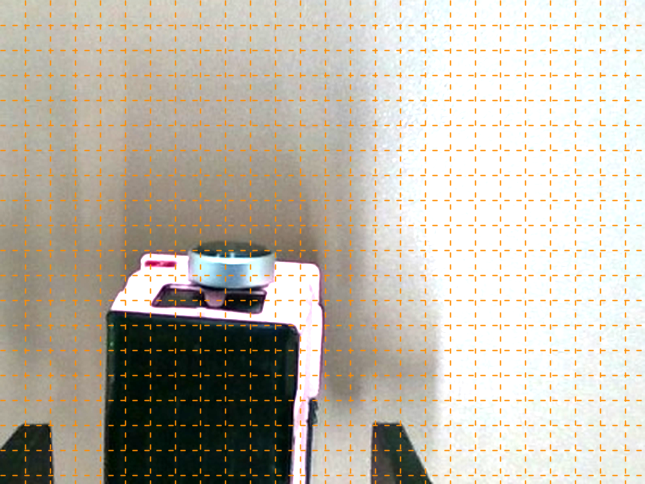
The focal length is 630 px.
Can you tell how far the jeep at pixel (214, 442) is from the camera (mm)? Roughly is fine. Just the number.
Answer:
130
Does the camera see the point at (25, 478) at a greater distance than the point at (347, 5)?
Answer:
nope
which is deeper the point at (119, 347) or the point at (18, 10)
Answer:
point at (18, 10)
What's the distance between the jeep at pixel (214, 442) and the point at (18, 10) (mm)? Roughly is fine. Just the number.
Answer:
130
